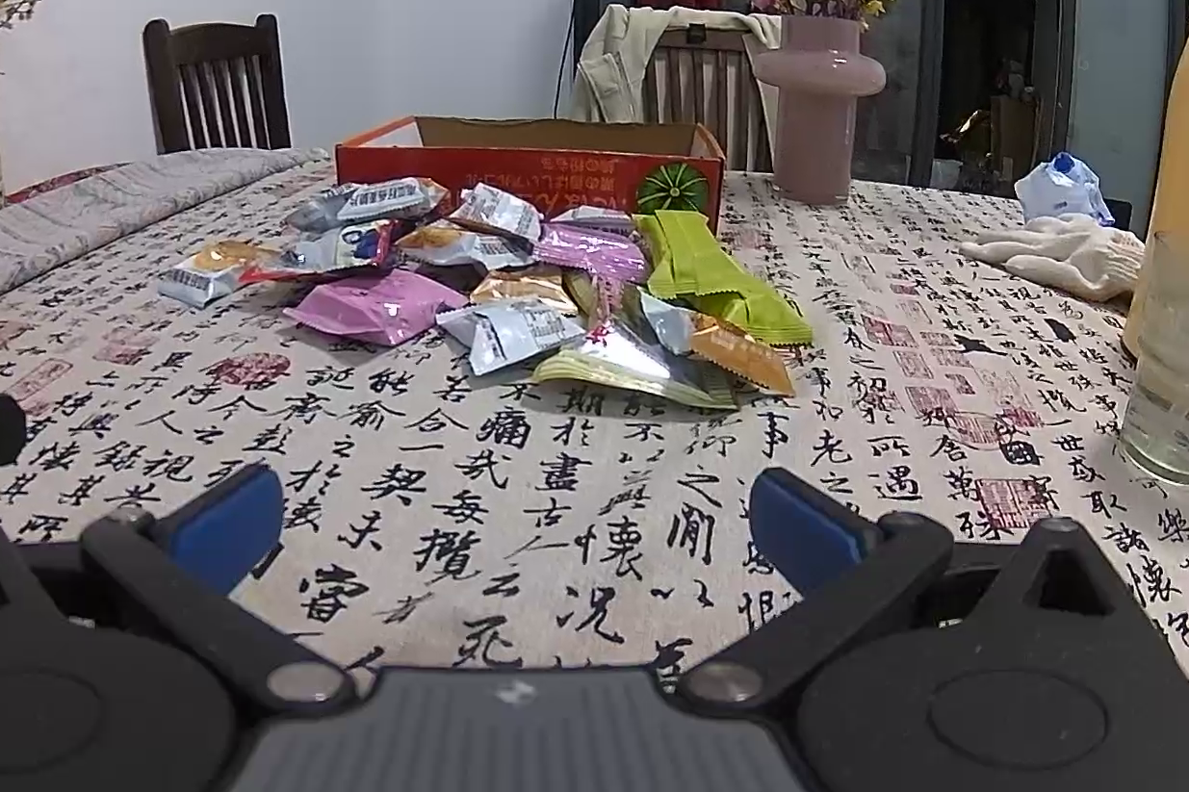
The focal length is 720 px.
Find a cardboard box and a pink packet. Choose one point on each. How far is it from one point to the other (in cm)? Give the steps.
Cardboard box: at (551, 163), depth ≈ 55.6 cm
Pink packet: at (396, 306), depth ≈ 38.0 cm
Offset in the image plane ≈ 14.4 cm
Depth offset = 55.6 - 38.0 = 17.6 cm
Total distance = sqrt(offset in the image plane^2 + depth offset^2) = sqrt(14.4^2 + 17.6^2) = 22.7 cm
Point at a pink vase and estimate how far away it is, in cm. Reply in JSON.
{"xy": [817, 71], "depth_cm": 64.7}
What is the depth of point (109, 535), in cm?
7.7
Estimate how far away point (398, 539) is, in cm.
23.2
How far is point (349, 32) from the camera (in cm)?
181.8
